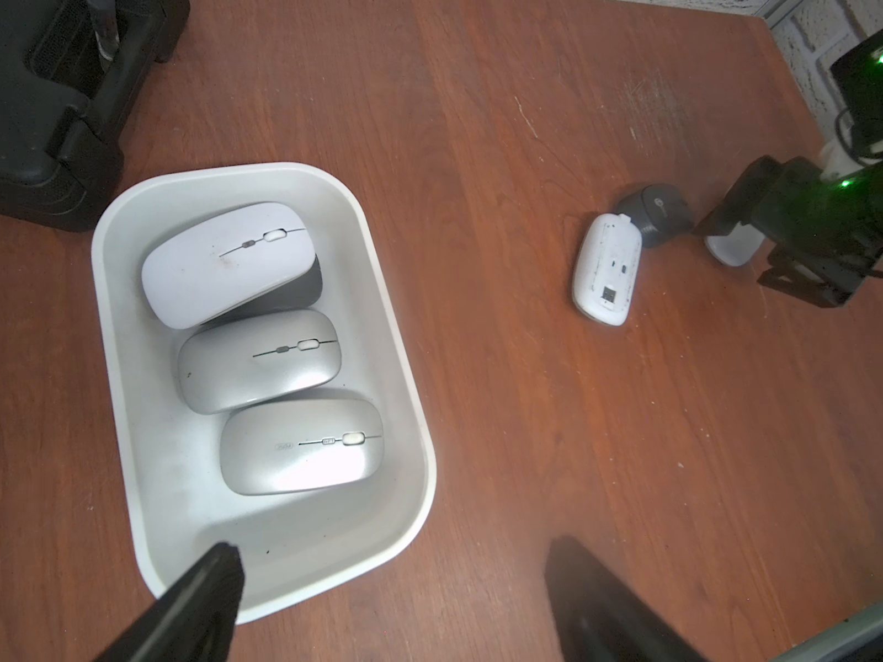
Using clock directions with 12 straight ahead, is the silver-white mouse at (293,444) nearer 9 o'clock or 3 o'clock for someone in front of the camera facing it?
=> 3 o'clock
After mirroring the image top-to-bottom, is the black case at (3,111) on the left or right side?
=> Left
